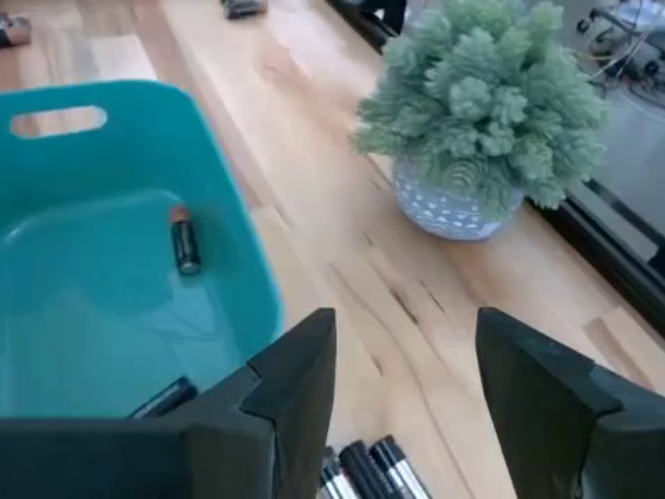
Q: Check whether the teal tray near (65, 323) lies right of the TCP. Answer yes or no.
A: no
Q: How much reach is still needed along the approach axis to get level with the teal tray? [cm]
A: 11.6 cm
